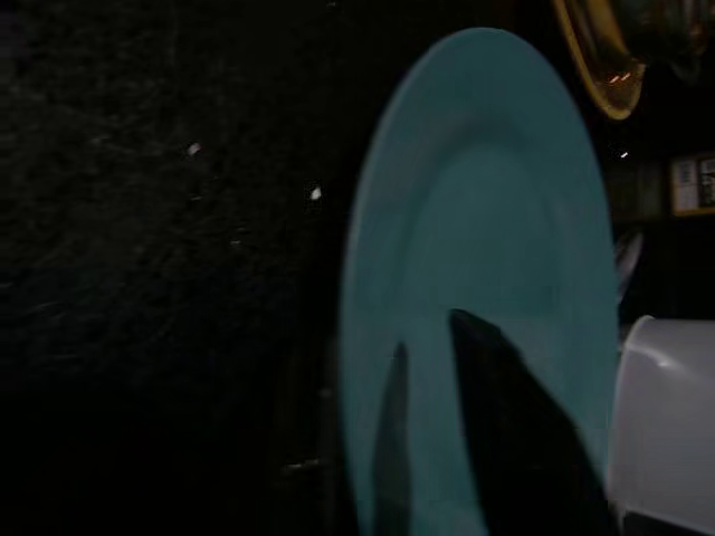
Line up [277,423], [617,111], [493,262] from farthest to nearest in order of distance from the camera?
1. [617,111]
2. [493,262]
3. [277,423]

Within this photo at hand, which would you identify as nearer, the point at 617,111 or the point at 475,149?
the point at 475,149

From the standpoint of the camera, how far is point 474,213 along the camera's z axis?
0.159 metres

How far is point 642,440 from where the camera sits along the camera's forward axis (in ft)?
0.786

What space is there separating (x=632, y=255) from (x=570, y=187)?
132 millimetres

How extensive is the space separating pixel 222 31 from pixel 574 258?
0.604ft

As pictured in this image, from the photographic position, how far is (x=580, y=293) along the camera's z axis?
8.53 inches

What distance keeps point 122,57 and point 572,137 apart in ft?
0.577

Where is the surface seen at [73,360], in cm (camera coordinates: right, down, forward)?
(-4.8, 1.7, 7.6)

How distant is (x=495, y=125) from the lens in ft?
0.533

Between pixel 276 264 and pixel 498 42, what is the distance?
0.328 feet

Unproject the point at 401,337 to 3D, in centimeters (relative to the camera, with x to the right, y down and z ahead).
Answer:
(1.2, 2.0, 12.0)

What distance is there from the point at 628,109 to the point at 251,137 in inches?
9.69

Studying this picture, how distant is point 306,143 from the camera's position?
113 millimetres

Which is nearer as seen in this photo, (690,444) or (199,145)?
(199,145)

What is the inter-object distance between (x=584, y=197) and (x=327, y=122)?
0.482 feet

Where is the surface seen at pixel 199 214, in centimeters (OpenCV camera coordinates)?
(-3.2, -1.0, 9.3)

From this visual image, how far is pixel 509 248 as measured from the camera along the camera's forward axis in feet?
0.585

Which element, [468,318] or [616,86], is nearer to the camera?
[468,318]

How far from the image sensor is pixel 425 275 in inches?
5.29

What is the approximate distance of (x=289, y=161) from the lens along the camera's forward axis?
0.360 feet

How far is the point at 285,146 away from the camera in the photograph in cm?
10.9

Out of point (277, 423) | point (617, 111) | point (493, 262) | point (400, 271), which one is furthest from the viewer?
point (617, 111)
